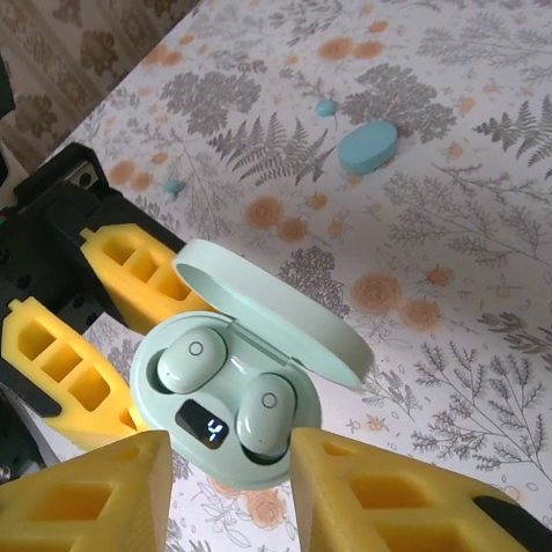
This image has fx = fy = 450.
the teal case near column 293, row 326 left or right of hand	right
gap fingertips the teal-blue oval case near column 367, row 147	404 mm
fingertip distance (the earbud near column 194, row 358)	39 mm
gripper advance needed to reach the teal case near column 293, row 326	16 mm
